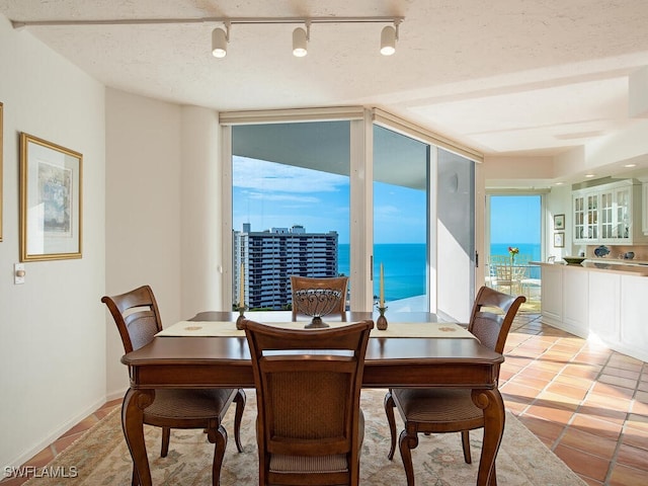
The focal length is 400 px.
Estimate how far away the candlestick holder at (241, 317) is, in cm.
205.4
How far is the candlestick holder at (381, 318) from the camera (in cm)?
203.5
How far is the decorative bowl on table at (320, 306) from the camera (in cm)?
254.3
